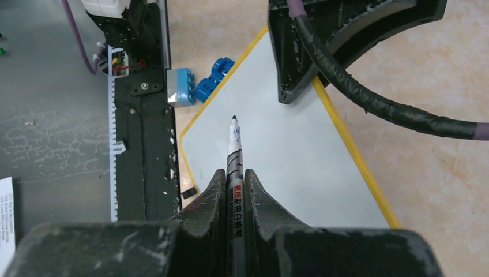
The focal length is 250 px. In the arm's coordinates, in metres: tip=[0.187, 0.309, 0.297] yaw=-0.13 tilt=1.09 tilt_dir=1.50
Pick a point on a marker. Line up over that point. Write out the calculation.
Marker: pixel (234, 153)
Going straight down, the gripper lands at: (258, 188)
Error right in the picture ≈ -0.002 m
Error up in the picture ≈ 0.013 m
Picture right, in the arm's axes = (cos(yaw), sin(yaw)) = (cos(-0.13), sin(-0.13)) = (0.992, -0.130)
Picture up, in the arm's axes = (-sin(yaw), cos(yaw)) = (0.130, 0.992)
Move = error right × picture right + error up × picture up = -0.002 × (0.992, -0.130) + 0.013 × (0.130, 0.992) = (0.000, 0.013) m
New position = tip + move = (0.187, 0.309) + (0.000, 0.013) = (0.187, 0.322) m
Distance to move = √(0.000² + 0.013²) = 0.013 m
Already lined up (within 0.02 m)? 0.013 < 0.02, so yes
